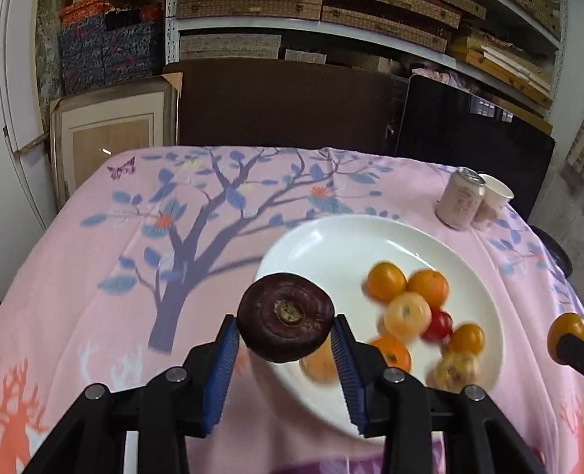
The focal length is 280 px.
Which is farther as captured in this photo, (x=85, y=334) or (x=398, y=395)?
(x=85, y=334)

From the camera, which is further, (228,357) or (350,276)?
(350,276)

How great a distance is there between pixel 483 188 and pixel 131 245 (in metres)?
0.510

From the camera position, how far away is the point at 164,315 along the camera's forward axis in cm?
23.4

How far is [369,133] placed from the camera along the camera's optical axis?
1.059 meters

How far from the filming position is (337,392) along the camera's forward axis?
0.611 feet

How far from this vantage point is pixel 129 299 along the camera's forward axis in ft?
0.781

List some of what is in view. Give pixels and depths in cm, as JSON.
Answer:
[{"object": "white plate", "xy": [333, 237], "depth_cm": 31.2}, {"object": "dark round fruit", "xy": [287, 316], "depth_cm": 11.2}]

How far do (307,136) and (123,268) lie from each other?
0.926 metres

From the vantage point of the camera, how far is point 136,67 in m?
0.885

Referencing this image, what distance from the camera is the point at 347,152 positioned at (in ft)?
1.812

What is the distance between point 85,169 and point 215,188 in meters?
0.983

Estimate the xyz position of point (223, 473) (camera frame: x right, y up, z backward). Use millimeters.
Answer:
(-47, -165, -138)

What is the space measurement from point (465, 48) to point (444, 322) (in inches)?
47.24

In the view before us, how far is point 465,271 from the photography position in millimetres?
282

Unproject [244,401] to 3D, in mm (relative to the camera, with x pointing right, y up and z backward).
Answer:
(-36, -126, -185)

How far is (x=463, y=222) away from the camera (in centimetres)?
39.2

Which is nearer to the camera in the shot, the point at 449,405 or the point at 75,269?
the point at 449,405
